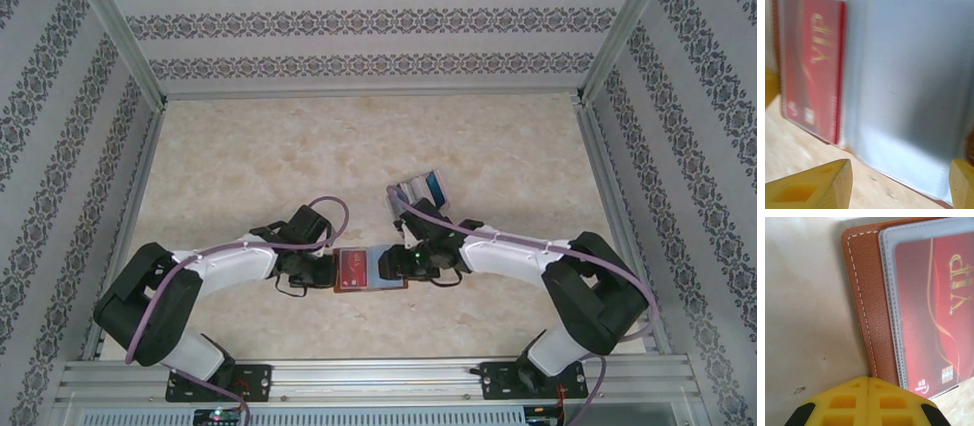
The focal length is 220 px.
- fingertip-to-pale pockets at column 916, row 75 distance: 42 millimetres.
